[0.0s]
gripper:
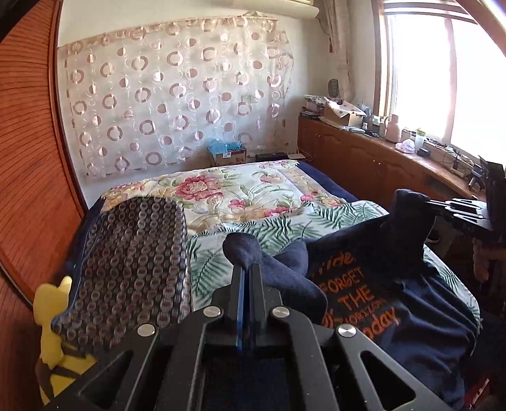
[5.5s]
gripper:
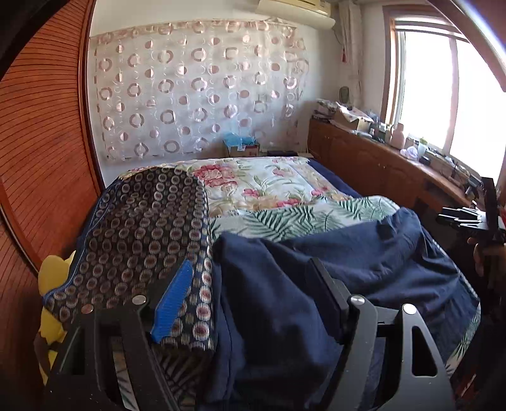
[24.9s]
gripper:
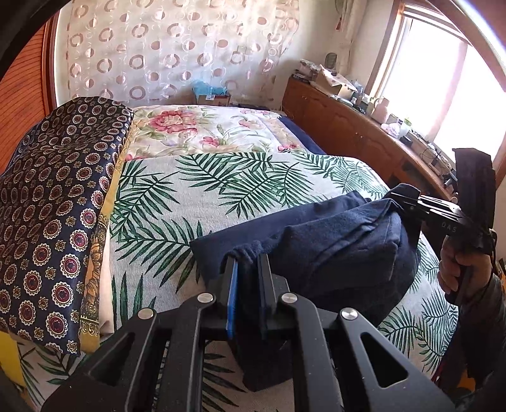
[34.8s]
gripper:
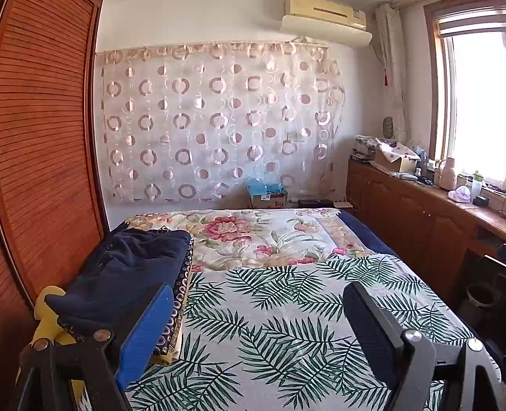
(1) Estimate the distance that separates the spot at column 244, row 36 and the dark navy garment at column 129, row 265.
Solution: ~81in
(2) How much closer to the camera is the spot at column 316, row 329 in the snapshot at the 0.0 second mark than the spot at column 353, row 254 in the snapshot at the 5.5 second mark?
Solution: 8in
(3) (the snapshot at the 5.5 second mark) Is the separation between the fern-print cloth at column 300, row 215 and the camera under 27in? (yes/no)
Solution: Yes
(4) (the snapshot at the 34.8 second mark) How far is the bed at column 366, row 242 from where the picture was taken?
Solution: ~45in
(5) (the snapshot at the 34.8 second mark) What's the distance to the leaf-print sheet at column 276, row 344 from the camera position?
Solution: ~12in
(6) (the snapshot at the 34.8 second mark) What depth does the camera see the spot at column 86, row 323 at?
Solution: ~9in
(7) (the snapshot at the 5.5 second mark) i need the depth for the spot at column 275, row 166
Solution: ~49in
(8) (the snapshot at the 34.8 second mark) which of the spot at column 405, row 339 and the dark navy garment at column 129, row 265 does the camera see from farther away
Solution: The dark navy garment at column 129, row 265
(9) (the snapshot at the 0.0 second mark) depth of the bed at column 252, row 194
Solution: ~43in
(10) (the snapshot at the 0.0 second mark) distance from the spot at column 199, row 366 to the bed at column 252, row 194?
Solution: ~41in
